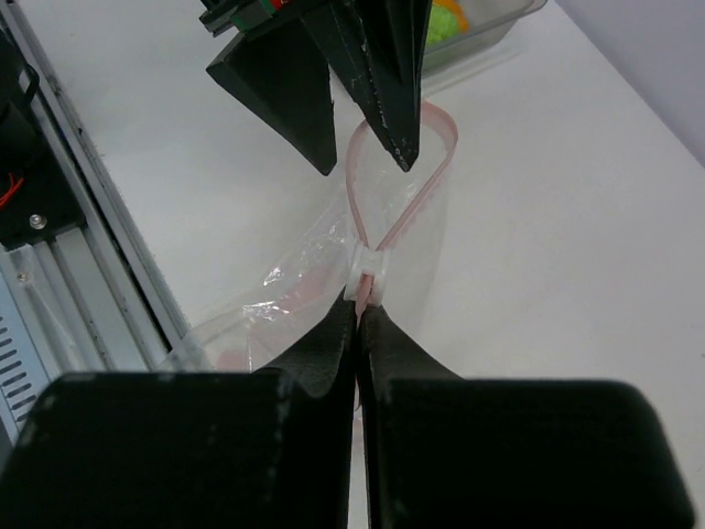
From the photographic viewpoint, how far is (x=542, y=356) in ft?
1.547

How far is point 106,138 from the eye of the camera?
45.4 cm

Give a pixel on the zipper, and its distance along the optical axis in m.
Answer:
(353, 215), 0.482 m

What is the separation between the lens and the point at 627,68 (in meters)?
0.652

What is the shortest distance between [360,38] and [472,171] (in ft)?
1.358

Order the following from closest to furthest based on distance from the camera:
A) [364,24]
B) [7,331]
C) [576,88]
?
[364,24] < [7,331] < [576,88]

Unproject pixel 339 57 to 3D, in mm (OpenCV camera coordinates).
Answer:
(-7, -83, 168)

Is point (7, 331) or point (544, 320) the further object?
point (544, 320)

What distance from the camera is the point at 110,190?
0.433 metres

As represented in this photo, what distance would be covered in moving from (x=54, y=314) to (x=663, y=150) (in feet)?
2.646

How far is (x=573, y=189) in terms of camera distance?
0.572m

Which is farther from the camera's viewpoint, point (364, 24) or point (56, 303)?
point (56, 303)

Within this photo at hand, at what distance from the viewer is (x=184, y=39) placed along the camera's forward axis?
1.715 feet

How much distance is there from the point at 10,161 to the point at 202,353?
9.79 inches

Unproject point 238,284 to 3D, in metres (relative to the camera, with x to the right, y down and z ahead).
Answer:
(-0.118, 0.016, 0.429)

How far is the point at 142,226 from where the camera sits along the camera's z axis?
0.428m

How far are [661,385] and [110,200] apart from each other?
0.635 meters

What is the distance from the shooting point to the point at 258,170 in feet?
1.575
